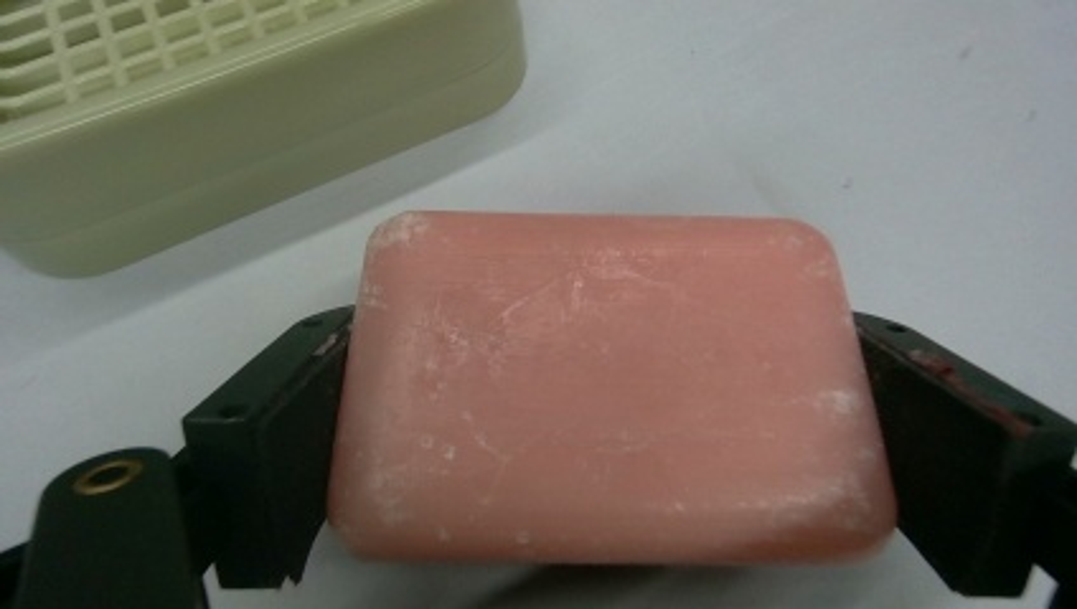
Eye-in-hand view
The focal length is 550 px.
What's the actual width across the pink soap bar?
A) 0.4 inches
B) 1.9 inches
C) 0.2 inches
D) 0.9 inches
B

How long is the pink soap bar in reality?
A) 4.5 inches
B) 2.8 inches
B

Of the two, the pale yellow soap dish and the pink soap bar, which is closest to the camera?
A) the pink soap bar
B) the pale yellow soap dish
A

